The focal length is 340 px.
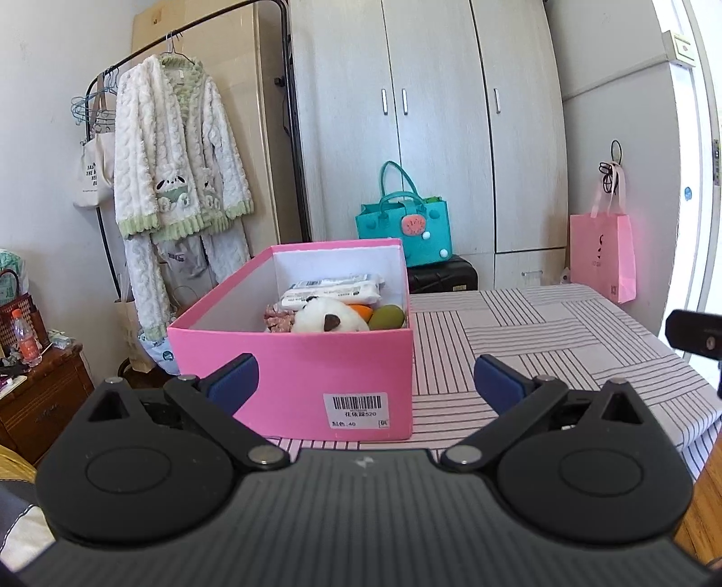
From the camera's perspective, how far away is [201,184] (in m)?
0.994

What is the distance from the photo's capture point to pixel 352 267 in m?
0.489

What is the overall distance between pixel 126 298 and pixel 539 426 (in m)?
1.526

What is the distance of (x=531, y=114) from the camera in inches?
40.82

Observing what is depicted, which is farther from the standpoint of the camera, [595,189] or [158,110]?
[595,189]

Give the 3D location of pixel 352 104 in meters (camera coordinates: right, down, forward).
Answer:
(-0.036, -0.600, 1.053)

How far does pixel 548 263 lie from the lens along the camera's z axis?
48.08 inches

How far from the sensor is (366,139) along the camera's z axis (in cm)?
109.1

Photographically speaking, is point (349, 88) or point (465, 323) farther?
point (349, 88)

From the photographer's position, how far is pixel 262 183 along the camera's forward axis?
1240mm

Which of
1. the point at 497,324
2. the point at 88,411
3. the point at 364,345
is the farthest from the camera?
the point at 497,324

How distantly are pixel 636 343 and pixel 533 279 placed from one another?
98.8cm

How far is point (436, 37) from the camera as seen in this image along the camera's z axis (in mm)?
958

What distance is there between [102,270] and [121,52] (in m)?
1.071

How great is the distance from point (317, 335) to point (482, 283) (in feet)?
3.751

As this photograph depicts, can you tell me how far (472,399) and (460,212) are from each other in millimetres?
975

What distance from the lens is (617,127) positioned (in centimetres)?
74.1

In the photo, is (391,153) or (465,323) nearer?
(465,323)

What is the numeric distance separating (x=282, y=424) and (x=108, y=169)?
4.020 feet

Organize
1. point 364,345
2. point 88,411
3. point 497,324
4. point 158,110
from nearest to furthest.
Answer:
point 88,411 < point 364,345 < point 497,324 < point 158,110

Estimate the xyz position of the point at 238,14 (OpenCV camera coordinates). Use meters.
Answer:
(-0.509, -1.089, 0.994)

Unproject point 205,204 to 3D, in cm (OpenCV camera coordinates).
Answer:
(-51.6, -24.7, 100.8)

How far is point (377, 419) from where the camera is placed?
0.244 meters
